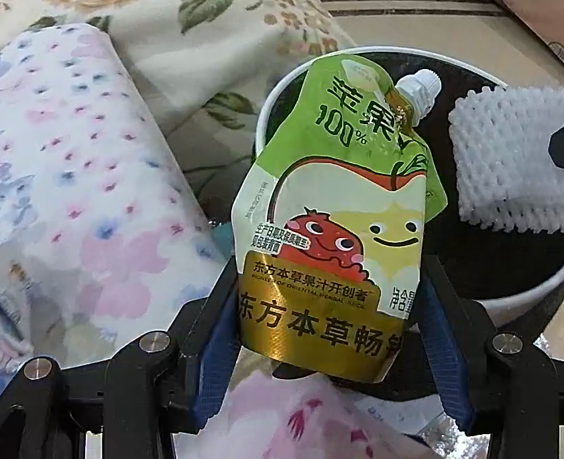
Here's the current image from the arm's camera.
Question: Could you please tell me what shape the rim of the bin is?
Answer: The rim of the bin is round.

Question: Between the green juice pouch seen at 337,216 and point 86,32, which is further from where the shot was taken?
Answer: point 86,32

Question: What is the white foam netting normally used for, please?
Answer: Cushioning and protecting fruit

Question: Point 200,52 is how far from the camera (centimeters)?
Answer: 39.1 centimeters

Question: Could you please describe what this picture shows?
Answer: A black gripper holds a green and gold pouch with cartoon fruit faces and Chinese writing over a dark bin with a white rim, which has white foam netting in it, with floral fabric nearby.

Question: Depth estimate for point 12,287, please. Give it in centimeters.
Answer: 15.4 centimeters

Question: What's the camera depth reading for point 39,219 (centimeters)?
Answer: 21.4 centimeters

